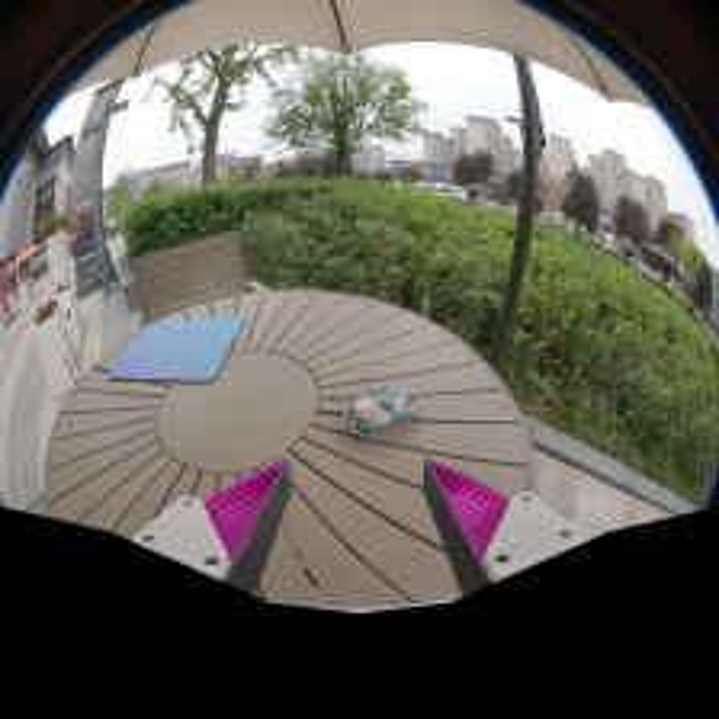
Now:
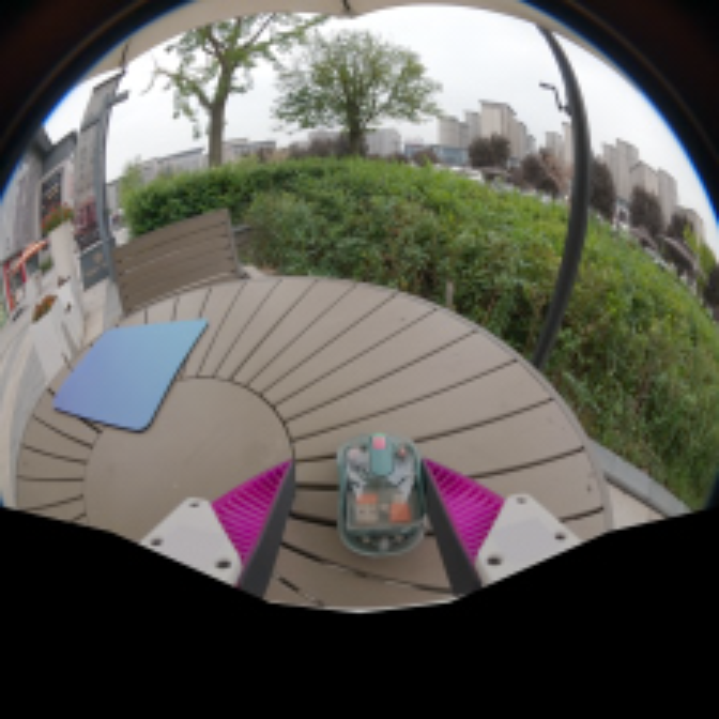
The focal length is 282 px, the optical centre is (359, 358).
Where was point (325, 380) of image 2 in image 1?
[333, 349]
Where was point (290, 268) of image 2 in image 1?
[282, 283]
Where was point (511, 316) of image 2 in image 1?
[482, 325]
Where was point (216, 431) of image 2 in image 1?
[267, 376]
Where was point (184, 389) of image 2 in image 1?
[237, 357]
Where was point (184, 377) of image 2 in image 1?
[235, 350]
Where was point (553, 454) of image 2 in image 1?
[476, 389]
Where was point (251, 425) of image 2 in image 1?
[290, 372]
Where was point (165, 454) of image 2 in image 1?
[231, 391]
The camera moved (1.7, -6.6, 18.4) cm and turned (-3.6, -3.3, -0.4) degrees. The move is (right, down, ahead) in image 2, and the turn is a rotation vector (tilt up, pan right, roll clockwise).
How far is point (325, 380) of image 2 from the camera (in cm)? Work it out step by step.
Same point in image 1: (333, 349)
Lens distortion: small
With the camera's turn undone = (333, 349) rotated by (3.6, 3.3, 0.4) degrees = (349, 331)
Parallax in y = 331 - 380 = -49 px
Pixels from centre = 331 - 358 = -27 px
Depth = (focal length · move down - pixels from centre · move ahead) / parallax = (282 · (-6.6) - (-27) · 18.4) / (-49) = (-1861.2 - (-496.8)) / (-49) = -1364.4 / (-49) = 27.8 cm
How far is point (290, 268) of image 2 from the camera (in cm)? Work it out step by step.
Same point in image 1: (282, 283)
Lens distortion: small
With the camera's turn undone = (282, 283) rotated by (3.6, 3.3, 0.4) degrees = (299, 264)
Parallax in x = 299 - 290 = 9 px, too small to triangulate
Depth by eye ≈ 221.1 cm
